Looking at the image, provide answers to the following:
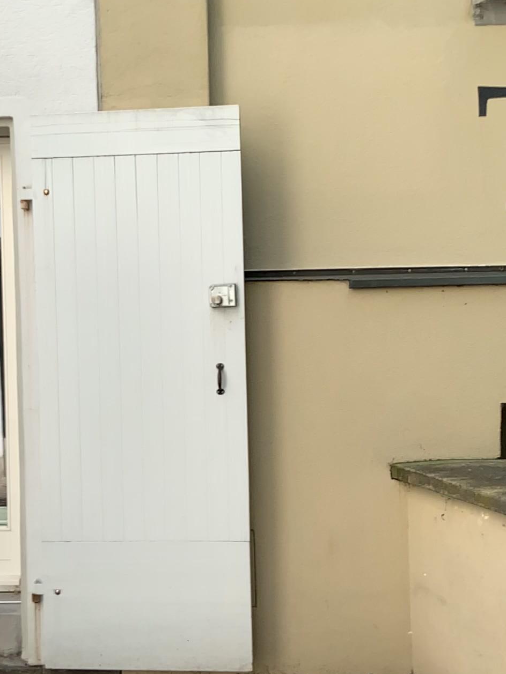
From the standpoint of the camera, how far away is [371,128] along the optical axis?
134 inches

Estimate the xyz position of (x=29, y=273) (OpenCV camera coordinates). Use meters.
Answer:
(-0.83, -0.23, 3.14)

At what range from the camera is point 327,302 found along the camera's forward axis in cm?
329

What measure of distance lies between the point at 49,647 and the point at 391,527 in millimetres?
1368

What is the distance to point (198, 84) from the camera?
3.22 meters

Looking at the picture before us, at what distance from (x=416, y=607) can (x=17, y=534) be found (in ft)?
5.13

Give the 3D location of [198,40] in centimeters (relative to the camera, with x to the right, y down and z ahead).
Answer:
(-21, -112, 323)

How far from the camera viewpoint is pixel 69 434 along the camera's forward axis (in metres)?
3.12

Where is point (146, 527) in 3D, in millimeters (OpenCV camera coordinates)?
(-390, 695, 3111)

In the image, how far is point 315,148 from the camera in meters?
3.39

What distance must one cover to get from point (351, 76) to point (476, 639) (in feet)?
6.97

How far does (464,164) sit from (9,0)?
1.86 m

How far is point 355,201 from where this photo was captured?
340 cm

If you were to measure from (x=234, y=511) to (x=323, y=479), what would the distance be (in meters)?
0.40

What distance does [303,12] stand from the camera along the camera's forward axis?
3.37m

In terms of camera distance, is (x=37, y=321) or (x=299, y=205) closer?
(x=37, y=321)

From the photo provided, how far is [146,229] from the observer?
310 centimetres

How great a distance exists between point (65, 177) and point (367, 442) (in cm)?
151

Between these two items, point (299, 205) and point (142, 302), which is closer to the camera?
point (142, 302)

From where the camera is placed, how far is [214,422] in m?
3.10

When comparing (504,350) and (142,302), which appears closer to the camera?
(142,302)
